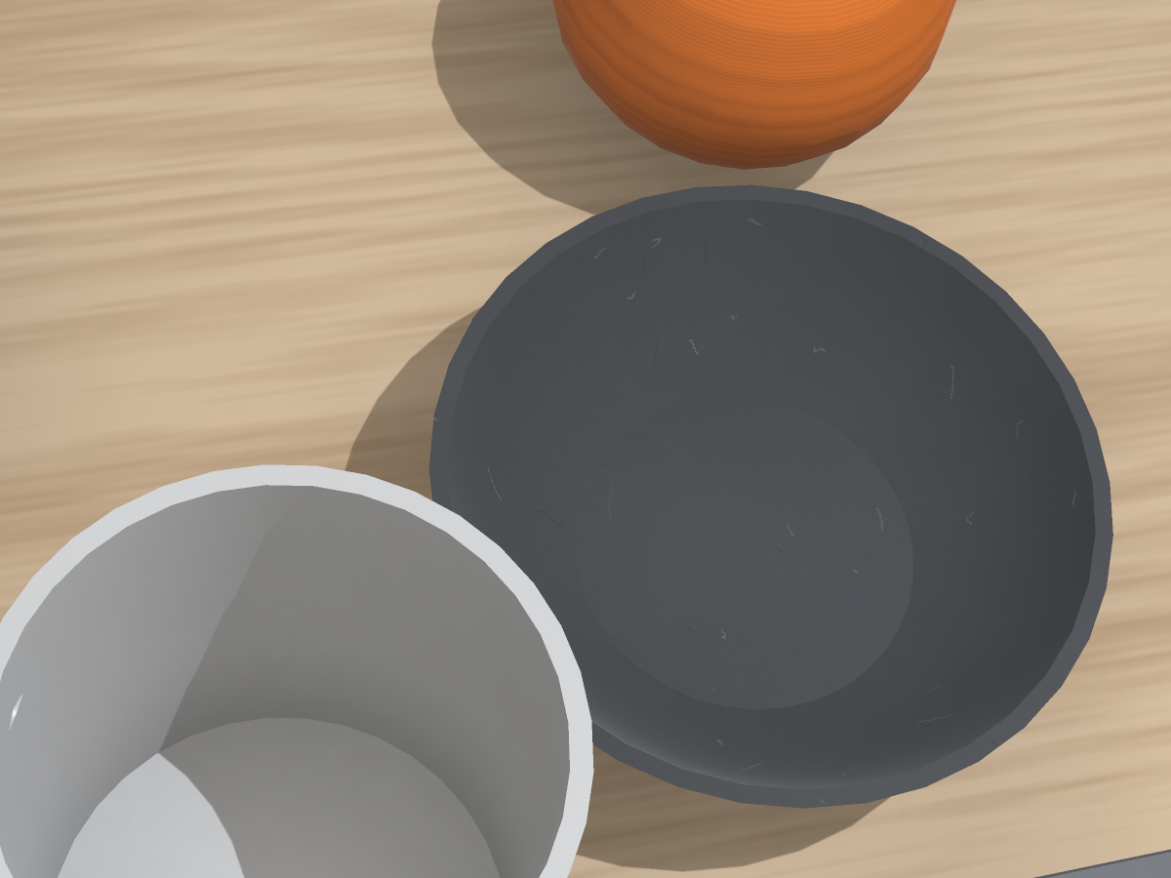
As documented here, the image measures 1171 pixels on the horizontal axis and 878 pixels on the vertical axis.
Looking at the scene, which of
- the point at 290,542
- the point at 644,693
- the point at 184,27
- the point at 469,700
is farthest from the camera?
the point at 184,27

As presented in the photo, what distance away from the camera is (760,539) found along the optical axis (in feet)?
1.338

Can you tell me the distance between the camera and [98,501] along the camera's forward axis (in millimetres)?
400

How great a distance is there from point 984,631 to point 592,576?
2.63 inches

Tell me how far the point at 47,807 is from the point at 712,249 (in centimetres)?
15.1

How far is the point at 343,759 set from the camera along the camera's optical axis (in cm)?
38.0

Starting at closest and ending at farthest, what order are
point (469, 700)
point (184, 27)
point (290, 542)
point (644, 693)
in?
1. point (290, 542)
2. point (469, 700)
3. point (644, 693)
4. point (184, 27)

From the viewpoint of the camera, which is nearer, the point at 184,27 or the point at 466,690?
the point at 466,690

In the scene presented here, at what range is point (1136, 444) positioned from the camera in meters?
0.431

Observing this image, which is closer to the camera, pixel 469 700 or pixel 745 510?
pixel 469 700

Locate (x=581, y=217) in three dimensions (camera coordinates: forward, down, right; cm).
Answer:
(43.9, -4.2, -0.1)

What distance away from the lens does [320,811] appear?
37.6cm

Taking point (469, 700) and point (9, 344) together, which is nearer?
point (469, 700)

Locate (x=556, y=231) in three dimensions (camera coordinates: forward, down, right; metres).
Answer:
(0.437, -0.039, -0.005)

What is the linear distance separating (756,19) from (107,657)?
0.505 ft

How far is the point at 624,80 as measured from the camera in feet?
1.351

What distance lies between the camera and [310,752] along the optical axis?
0.380 metres

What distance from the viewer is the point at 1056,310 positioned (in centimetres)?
44.2

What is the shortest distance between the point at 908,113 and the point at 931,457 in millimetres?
81

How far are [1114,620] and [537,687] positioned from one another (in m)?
0.143

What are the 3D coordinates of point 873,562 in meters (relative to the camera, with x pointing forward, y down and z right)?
(0.408, 0.022, 0.050)

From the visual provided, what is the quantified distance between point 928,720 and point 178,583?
12.9 centimetres

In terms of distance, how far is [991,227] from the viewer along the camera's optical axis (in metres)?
0.449
